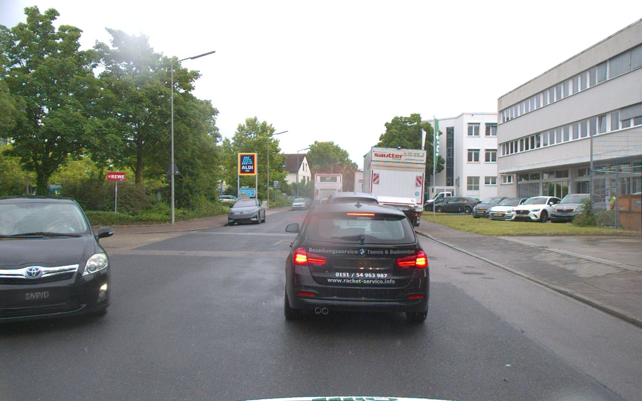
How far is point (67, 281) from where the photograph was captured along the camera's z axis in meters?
6.20

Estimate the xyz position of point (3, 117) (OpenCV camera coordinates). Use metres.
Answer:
(-12.75, -3.01, 21.31)

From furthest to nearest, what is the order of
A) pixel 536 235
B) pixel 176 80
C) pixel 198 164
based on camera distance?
pixel 198 164, pixel 176 80, pixel 536 235

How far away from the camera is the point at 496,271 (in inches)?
477

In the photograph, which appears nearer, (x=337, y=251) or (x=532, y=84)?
(x=337, y=251)

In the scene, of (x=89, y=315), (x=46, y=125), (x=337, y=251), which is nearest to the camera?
(x=337, y=251)

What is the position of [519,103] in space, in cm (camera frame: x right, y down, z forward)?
(2055, -950, 5733)

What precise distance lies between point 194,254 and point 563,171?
43.4 meters

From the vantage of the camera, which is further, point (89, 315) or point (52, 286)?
point (89, 315)

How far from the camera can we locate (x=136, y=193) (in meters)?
28.4

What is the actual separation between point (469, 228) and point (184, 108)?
57.1 feet

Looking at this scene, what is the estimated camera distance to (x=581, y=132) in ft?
144

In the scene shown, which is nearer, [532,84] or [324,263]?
[324,263]

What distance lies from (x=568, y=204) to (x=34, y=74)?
26866mm

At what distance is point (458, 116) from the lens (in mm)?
79207

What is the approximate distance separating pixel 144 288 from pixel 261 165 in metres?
63.5

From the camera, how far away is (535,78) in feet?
171

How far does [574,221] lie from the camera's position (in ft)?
83.4

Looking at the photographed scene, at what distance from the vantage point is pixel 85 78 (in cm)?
2743

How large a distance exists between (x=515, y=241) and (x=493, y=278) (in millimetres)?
8492

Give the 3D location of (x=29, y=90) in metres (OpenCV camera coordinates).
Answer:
(-13.74, -4.74, 24.99)

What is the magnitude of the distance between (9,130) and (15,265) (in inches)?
760

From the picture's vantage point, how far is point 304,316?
5871 millimetres
